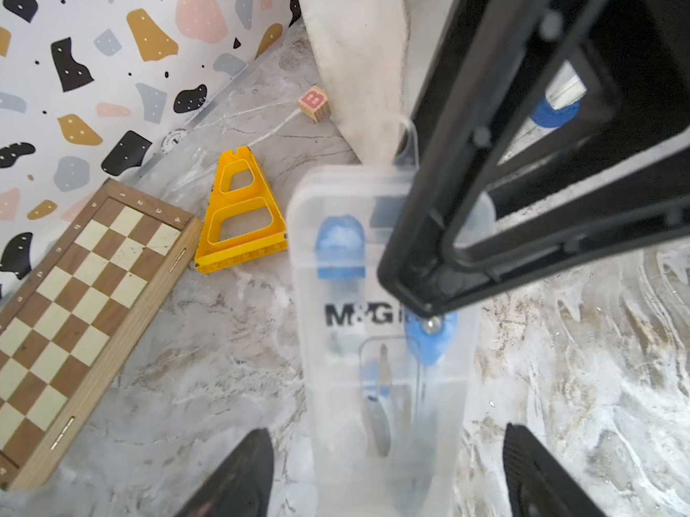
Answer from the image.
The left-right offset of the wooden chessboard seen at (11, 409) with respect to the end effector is 309 millimeters left.
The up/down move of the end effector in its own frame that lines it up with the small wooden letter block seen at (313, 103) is 47 millimeters up.
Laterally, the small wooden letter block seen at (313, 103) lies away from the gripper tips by 89 millimeters left.
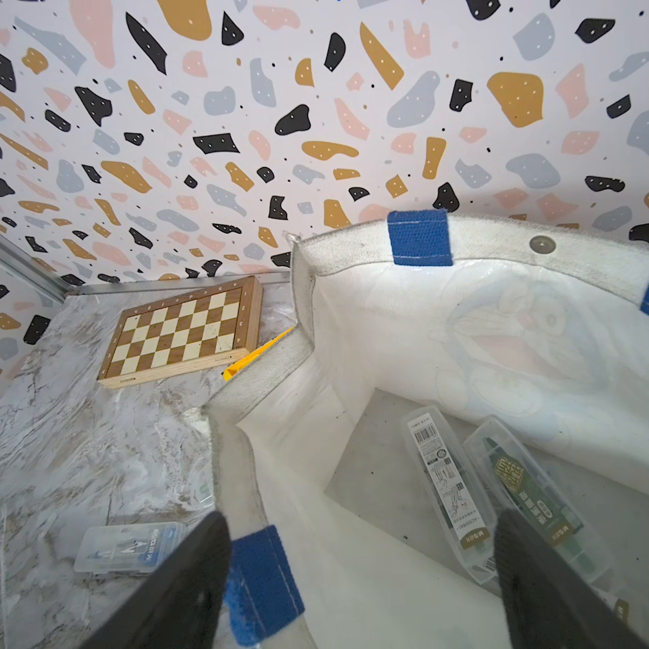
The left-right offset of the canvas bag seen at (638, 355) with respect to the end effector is 149 millimeters right.
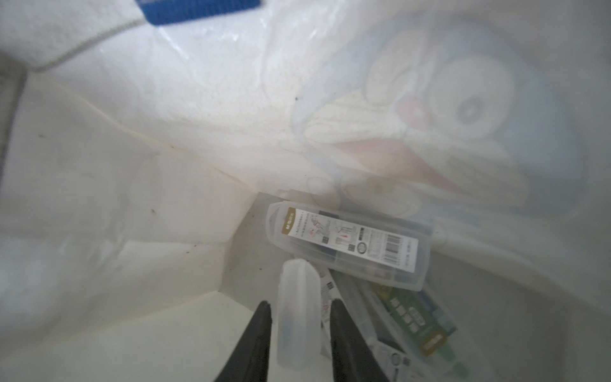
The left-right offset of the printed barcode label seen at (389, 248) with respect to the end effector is 68 millimeters right.
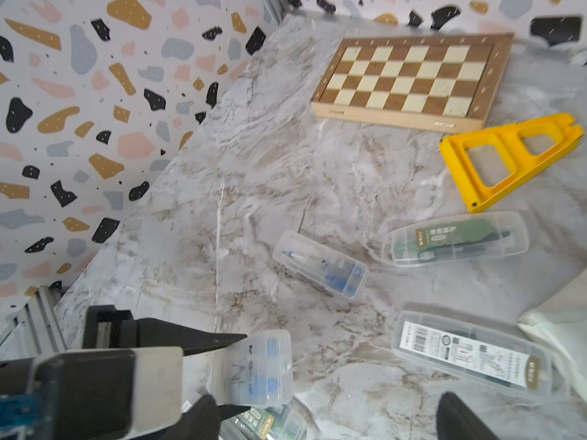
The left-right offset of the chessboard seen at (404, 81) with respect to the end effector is 95 millimeters right.
